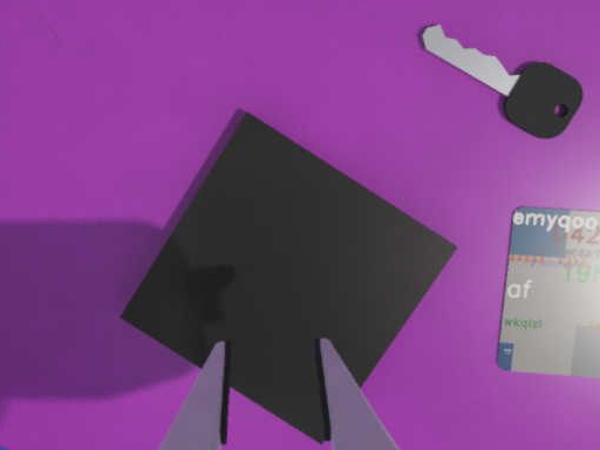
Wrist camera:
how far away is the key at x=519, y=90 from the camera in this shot about 220 mm
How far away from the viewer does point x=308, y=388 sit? about 230 mm
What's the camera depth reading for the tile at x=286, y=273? about 226 mm
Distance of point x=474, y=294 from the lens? about 231 mm
